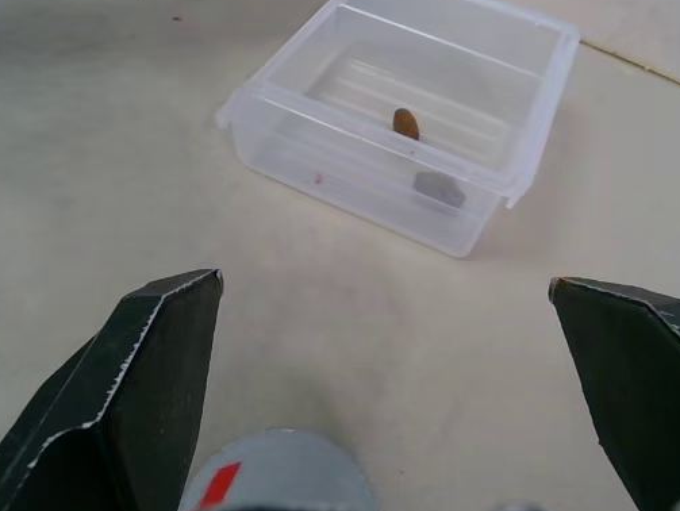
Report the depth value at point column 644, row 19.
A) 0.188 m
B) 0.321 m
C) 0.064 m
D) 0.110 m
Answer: B
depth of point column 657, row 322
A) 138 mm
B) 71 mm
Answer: B
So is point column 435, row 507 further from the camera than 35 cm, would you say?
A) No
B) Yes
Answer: A
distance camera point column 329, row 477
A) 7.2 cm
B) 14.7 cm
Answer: B
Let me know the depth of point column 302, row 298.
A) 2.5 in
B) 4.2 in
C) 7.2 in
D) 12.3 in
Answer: C
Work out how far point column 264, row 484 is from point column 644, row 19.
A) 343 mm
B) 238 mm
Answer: A
